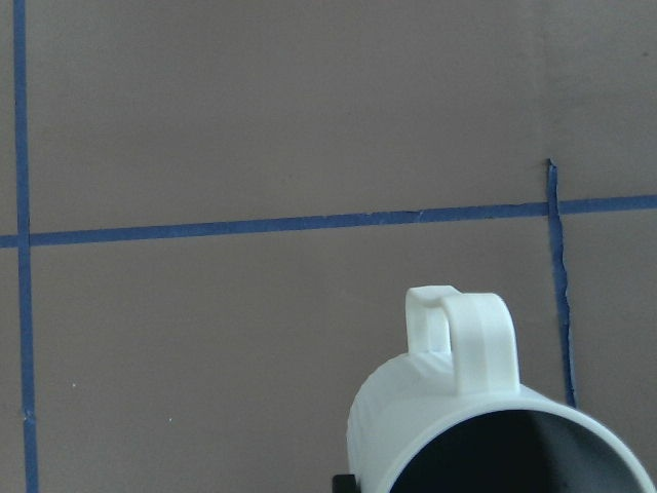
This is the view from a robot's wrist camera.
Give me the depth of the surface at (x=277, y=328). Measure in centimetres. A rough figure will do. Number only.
36

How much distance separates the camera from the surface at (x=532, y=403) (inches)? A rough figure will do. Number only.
7

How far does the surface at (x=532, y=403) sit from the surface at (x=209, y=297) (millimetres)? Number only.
252

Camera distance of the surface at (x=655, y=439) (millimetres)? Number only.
337

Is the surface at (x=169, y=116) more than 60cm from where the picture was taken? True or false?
False

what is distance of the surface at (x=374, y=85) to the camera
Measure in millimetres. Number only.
360

